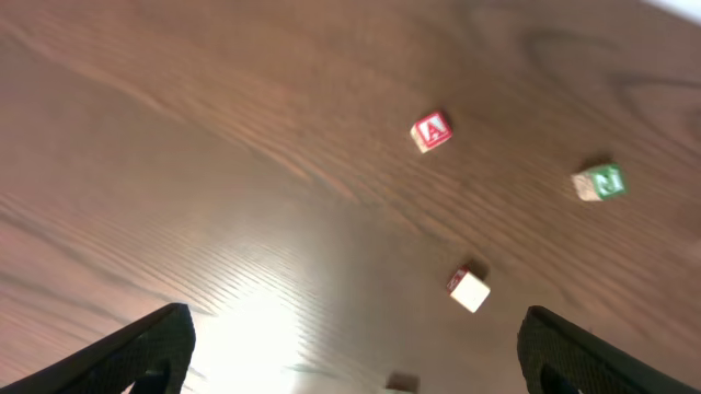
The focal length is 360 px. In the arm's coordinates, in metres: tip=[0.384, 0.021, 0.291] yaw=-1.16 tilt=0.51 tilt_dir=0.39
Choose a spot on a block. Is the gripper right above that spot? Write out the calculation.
Block: at (432, 131)
Going straight down, the gripper lands at: (349, 243)
Gap right in the image ≈ 0.085 m
Gap up in the image ≈ 0.117 m
Image right, in the arm's axes = (cos(yaw), sin(yaw)) = (cos(-1.16), sin(-1.16)) = (0.399, -0.917)
Image up, in the arm's axes = (-sin(yaw), cos(yaw)) = (0.917, 0.399)
Move = gap right × image right + gap up × image up = 0.085 × (0.399, -0.917) + 0.117 × (0.917, 0.399) = (0.141, -0.031) m
Target = tip + move = (0.384, 0.021) + (0.141, -0.031) = (0.525, -0.010) m
Distance to move = √(0.141² + (-0.031)²) = 0.144 m
Lined up (within 0.02 m)? 0.144 ≥ 0.02, so no
